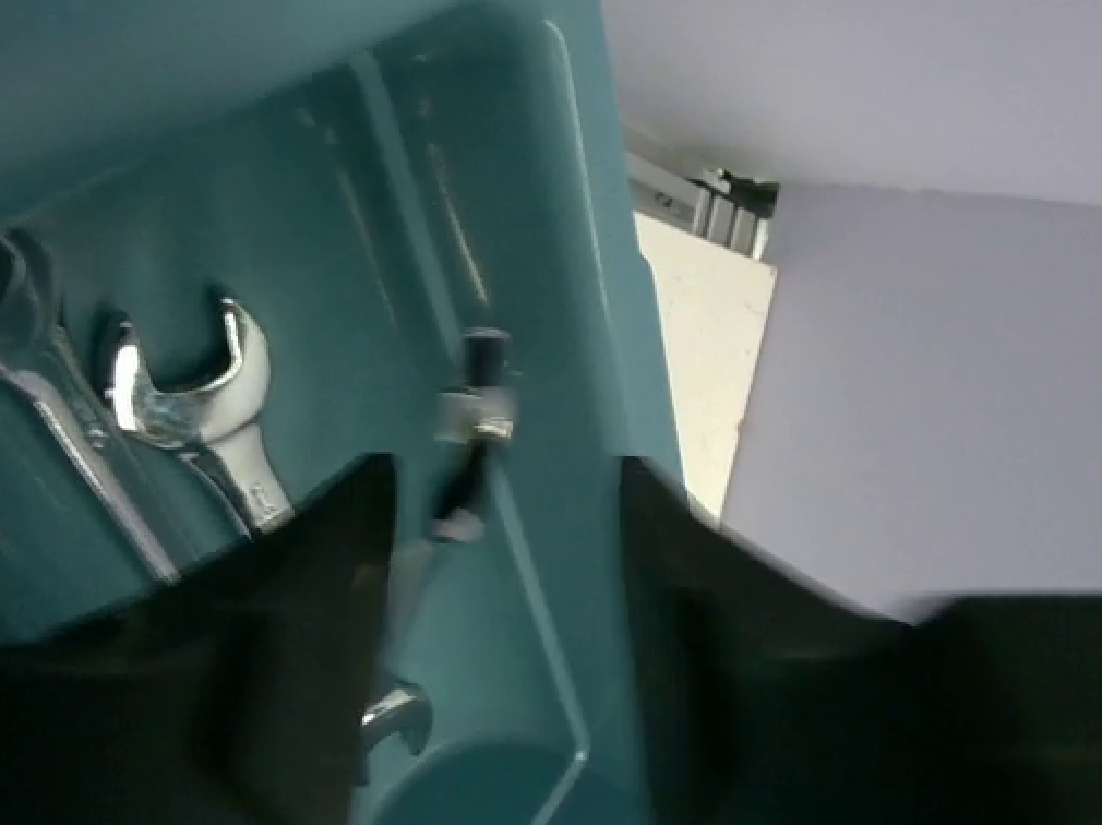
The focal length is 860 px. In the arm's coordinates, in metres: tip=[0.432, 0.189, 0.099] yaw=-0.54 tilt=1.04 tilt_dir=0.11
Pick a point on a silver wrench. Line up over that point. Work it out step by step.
Silver wrench: at (208, 422)
Going straight down, the gripper lands at: (217, 381)
Offset right in the image ≈ -0.003 m
Offset up in the image ≈ -0.009 m
Image right, in the arm's axes = (cos(yaw), sin(yaw)) = (cos(-0.54), sin(-0.54)) = (0.858, -0.514)
Image up, in the arm's axes = (-sin(yaw), cos(yaw)) = (0.514, 0.858)
Move = offset right × image right + offset up × image up = -0.003 × (0.858, -0.514) + (-0.009) × (0.514, 0.858) = (-0.007, -0.006) m
Goal = tip + move = (0.432, 0.189) + (-0.007, -0.006) = (0.425, 0.183) m
Distance to move = √((-0.007)² + (-0.006)²) = 0.009 m
Lined up to begin with (within 0.02 m)? 0.009 < 0.02, so yes
